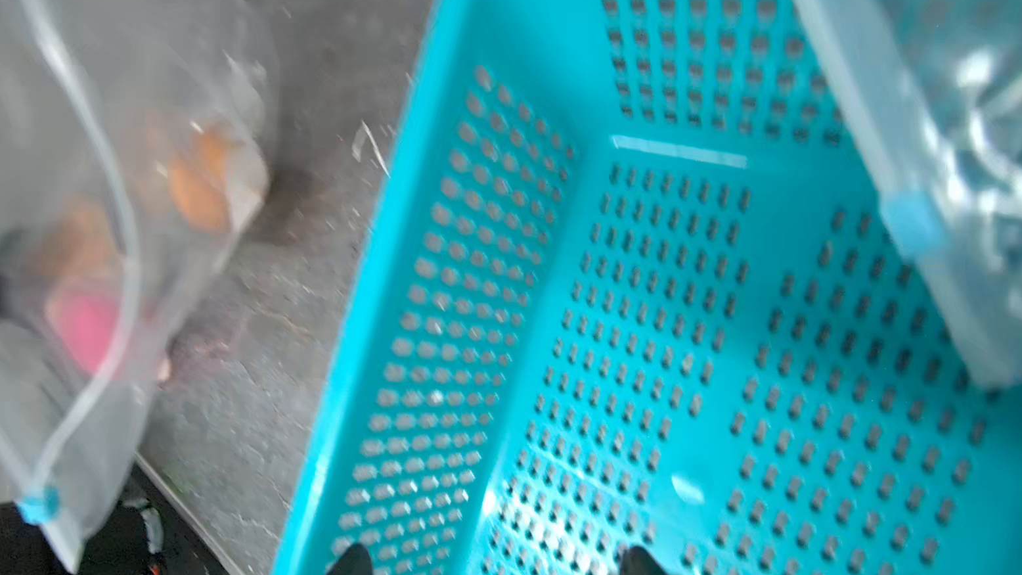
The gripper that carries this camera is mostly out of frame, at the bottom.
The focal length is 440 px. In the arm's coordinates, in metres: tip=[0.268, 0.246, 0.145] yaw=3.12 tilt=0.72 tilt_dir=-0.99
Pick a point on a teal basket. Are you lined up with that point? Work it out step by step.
Teal basket: pixel (649, 354)
Spot straight below the gripper: (627, 455)
Offset right in the picture ≈ 0.011 m
Offset up in the picture ≈ 0.045 m
Picture right, in the arm's axes = (cos(yaw), sin(yaw)) = (cos(3.12), sin(3.12)) = (-1.000, 0.022)
Picture up, in the arm's axes = (-sin(yaw), cos(yaw)) = (-0.022, -1.000)
Move = offset right · picture right + offset up · picture up = 0.011 · (-1.000, 0.022) + 0.045 · (-0.022, -1.000) = (-0.012, -0.045) m
Goal = tip + move = (0.268, 0.246) + (-0.012, -0.045) = (0.256, 0.201) m
Length of the move = √((-0.012)² + (-0.045)²) = 0.047 m
Lined up (within 0.02 m)? 0.047 ≥ 0.02, so no
